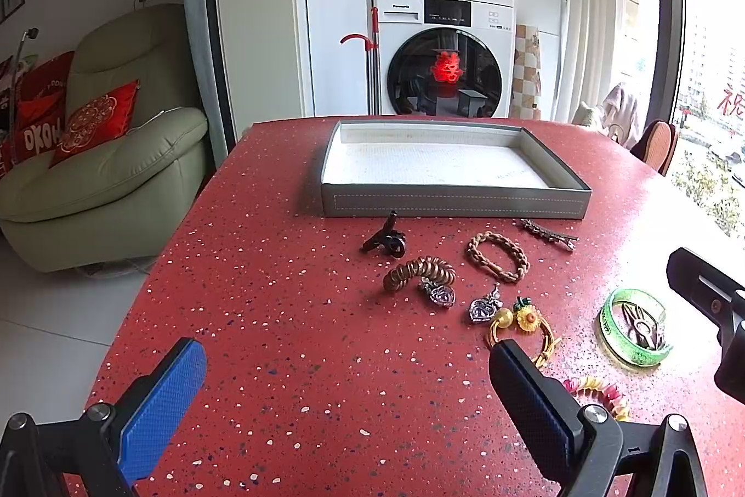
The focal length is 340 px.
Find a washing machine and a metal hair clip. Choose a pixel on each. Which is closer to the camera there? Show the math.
Washing machine: at (447, 47), depth ≈ 115.3 cm
Metal hair clip: at (386, 237), depth ≈ 27.3 cm
Comparison: 27.3 < 115.3
Closer: metal hair clip
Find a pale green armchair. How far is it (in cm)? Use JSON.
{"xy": [115, 201], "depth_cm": 87.4}
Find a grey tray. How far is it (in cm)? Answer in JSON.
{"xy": [416, 168], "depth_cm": 40.7}
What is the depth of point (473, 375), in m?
0.184
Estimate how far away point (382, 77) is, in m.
1.244
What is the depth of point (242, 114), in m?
1.088
